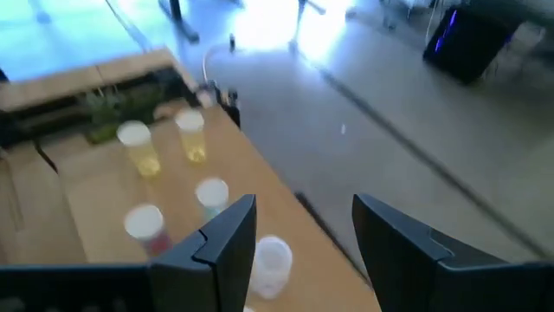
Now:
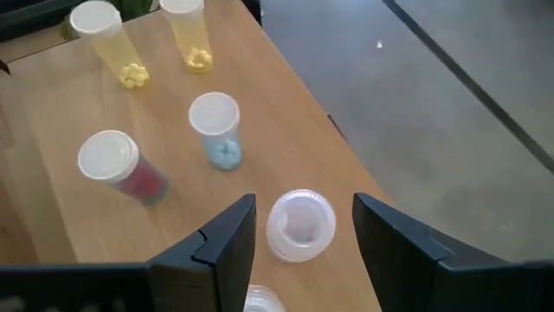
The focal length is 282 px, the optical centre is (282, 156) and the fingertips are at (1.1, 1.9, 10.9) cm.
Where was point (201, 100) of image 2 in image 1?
[205, 183]
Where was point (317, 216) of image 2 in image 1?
[281, 258]
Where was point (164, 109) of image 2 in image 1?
[171, 191]
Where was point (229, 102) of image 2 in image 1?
[221, 183]
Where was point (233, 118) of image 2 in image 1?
[224, 194]
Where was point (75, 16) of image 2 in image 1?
[123, 133]
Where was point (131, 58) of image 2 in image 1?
[150, 156]
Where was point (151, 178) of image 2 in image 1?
[163, 242]
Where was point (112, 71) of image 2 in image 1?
[134, 165]
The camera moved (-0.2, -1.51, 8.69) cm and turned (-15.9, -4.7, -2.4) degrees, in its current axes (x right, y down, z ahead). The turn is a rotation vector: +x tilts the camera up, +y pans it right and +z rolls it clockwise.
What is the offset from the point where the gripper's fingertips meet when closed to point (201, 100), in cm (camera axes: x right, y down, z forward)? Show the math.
In image 1: (205, 183)
Lens distortion: small
Without the rotation = (205, 183) rotated by (15.9, 4.7, 2.4) degrees = (229, 102)
Shift in x = 229 − 201 = 28 px
Pixels from centre = 229 − 282 = -53 px
Depth = (focal length × move right − pixels from centre × move ahead) ÷ shift = (282 × (-0.2) − (-53) × 8.69) ÷ 28 = (-56.4 − (-460.57)) ÷ 28 = 404.17 ÷ 28 = 14.4 cm
Right of the camera = (x − centre x) × depth ÷ focal length = (201 − 282) × 14.4 ÷ 282 = -4.1 cm
Down from the camera = (y − centre y) × depth ÷ focal length = (100 − 156) × 14.4 ÷ 282 = -2.9 cm
From the fingertips = (right, down, depth) − fingertips = (-4.1, -2.9, 14.4) − (1.1, 1.9, 10.9) = (-5.2, -4.8, 3.5) cm
If I closed now, would that point be between the fingertips? no
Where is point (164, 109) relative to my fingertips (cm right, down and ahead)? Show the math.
In image 1: (171, 191)
Lens distortion: small
Without the rotation = (171, 191) rotated by (15.9, 4.7, 2.4) degrees = (197, 108)
Shift in x = 197 − 164 = 33 px
Pixels from centre = 197 − 282 = -85 px
Depth = (focal length × move right − pixels from centre × move ahead) ÷ shift = (282 × (-0.2) − (-85) × 8.69) ÷ 33 = (-56.4 − (-738.65)) ÷ 33 = 682.25 ÷ 33 = 20.7 cm
Right of the camera = (x − centre x) × depth ÷ focal length = (164 − 282) × 20.7 ÷ 282 = -8.7 cm
Down from the camera = (y − centre y) × depth ÷ focal length = (109 − 156) × 20.7 ÷ 282 = -3.4 cm
From the fingertips = (right, down, depth) − fingertips = (-8.7, -3.4, 20.7) − (1.1, 1.9, 10.9) = (-9.8, -5.3, 9.8) cm
If I closed now, would that point be between the fingertips? no
